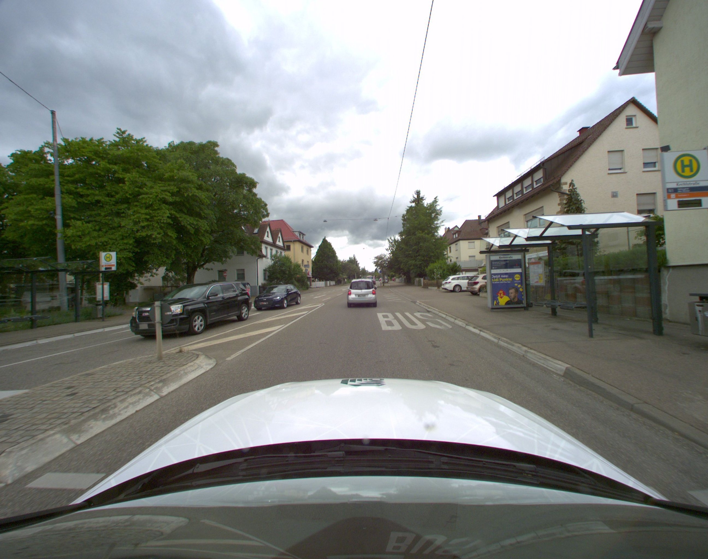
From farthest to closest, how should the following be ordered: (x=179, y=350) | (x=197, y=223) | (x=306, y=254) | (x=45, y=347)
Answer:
(x=306, y=254)
(x=197, y=223)
(x=45, y=347)
(x=179, y=350)

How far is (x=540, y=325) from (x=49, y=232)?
25198 millimetres

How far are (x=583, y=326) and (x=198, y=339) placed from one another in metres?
10.2

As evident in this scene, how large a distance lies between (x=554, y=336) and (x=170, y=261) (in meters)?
22.2

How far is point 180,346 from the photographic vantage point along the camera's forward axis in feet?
21.3

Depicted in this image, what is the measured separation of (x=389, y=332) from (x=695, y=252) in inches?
287

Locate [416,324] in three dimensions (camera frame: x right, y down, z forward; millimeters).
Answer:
(1913, 1519, 8756)

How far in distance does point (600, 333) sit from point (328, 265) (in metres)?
60.5

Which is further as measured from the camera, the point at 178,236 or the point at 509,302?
the point at 178,236

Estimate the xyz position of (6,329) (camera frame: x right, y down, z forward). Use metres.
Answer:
(-13.79, 1.98, 10.37)

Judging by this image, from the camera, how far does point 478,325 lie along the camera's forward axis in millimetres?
7452

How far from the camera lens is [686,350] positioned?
14.4ft

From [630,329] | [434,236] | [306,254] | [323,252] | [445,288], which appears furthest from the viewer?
[323,252]

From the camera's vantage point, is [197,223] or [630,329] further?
[197,223]

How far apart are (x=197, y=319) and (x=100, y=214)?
1424 cm

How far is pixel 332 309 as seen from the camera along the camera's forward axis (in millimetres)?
13694

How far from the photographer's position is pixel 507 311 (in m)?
9.78

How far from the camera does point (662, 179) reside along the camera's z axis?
182 inches

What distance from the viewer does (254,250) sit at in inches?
1183

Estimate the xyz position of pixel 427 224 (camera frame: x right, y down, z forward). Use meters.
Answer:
(10.37, -8.04, 40.41)

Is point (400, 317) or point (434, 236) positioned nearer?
point (400, 317)

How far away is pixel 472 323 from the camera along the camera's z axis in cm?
785

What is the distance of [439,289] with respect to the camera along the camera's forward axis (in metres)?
26.7
